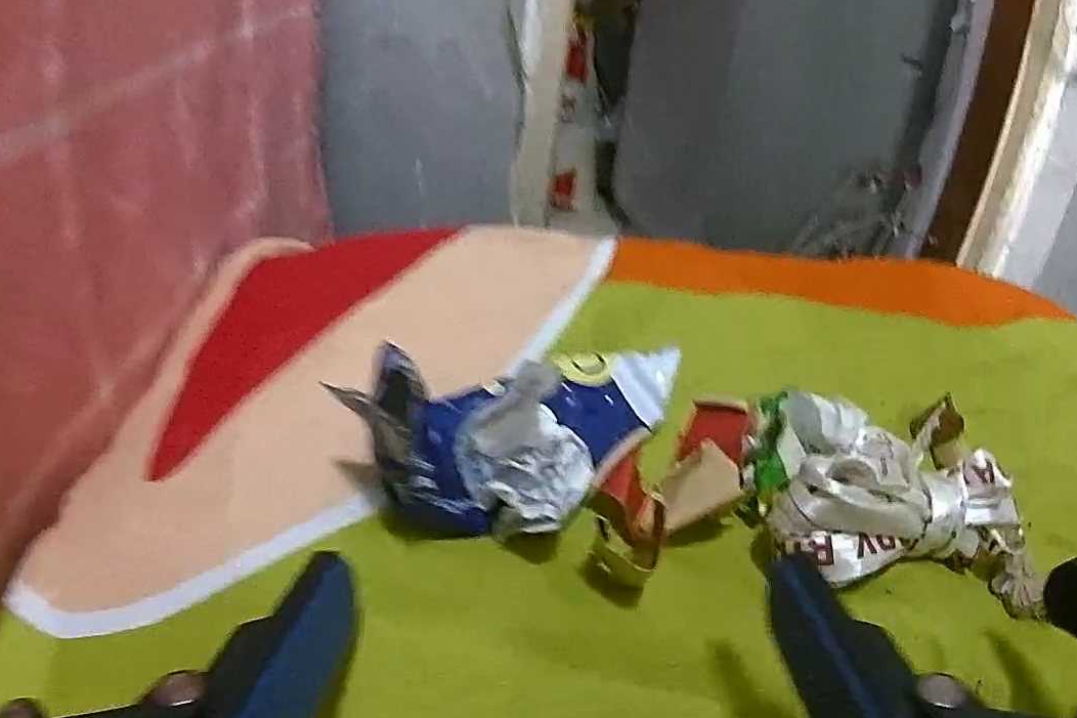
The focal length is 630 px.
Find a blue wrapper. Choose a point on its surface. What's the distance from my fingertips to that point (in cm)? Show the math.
Where the fingertips would meet: at (554, 556), depth: about 13.1 cm
Blue wrapper: at (509, 454), depth: about 15.1 cm
Ahead = object depth - fingertip depth = 15.1 - 13.1 = 2.0 cm
Right of the fingertips: about -1.1 cm
Down from the fingertips: about -2.0 cm
Straight-line distance = sqrt(ahead^2 + right^2 + down^2) = sqrt(2.0^2 + (-1.1)^2 + (-2.0)^2) = 3.0 cm
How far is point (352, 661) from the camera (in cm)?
11.7
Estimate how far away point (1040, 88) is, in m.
0.618
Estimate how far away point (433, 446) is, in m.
0.144
